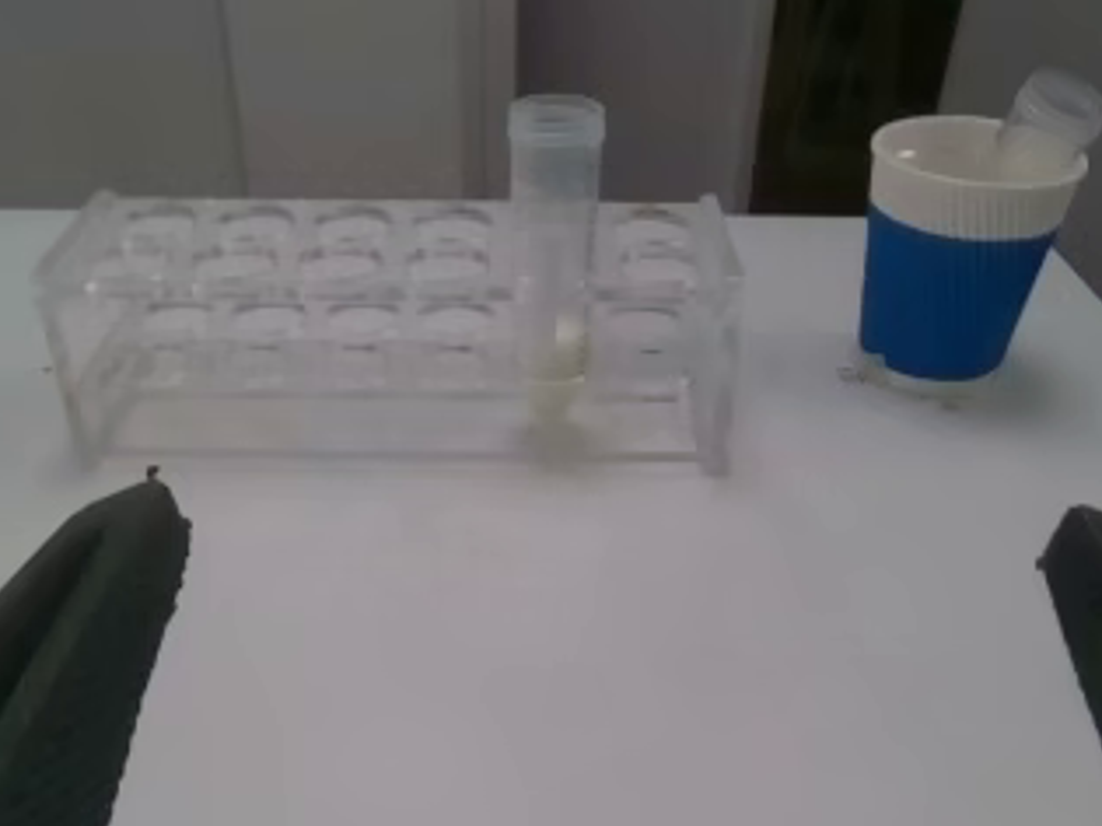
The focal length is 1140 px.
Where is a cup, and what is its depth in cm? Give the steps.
Position in the image: (967, 204)
Edge pixels: (885, 381), (994, 119)
Apparent span = √((994 − 885)² + (381 − 119)²) = 284 px
Physical span ≈ 11.0 cm
Distance = focal length × physical span / apparent span = 1140 × 11.0 / 284 = 44.2 cm
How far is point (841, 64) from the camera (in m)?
2.810
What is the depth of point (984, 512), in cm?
39.5
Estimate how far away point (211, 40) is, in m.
1.277
